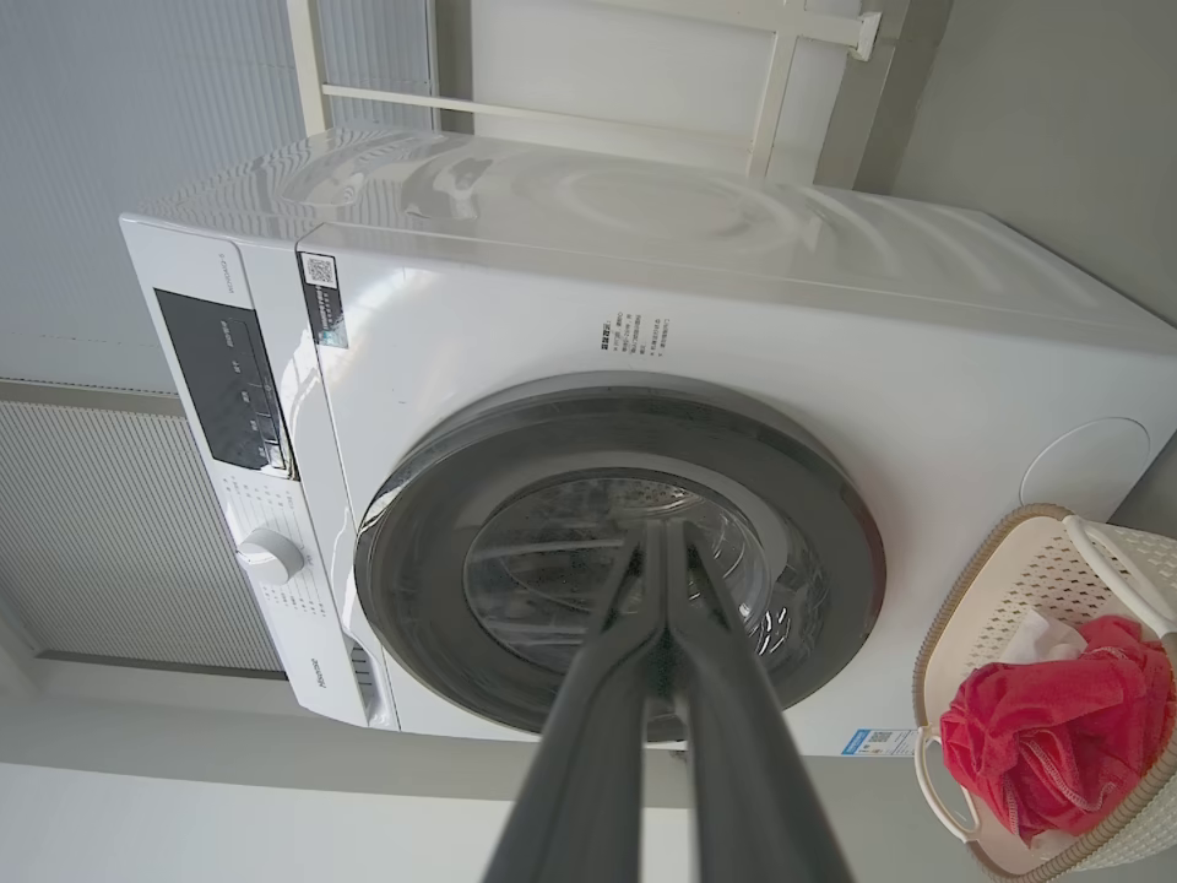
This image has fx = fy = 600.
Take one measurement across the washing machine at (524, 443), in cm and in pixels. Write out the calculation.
Real size ≈ 79.8 cm
Edge pixels: (184, 404), (1111, 511)
Size in the image = √((1111 − 184)² + (511 − 404)²) = 933 px
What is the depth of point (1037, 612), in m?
0.558
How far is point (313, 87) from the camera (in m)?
1.058
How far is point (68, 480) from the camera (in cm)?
163.6
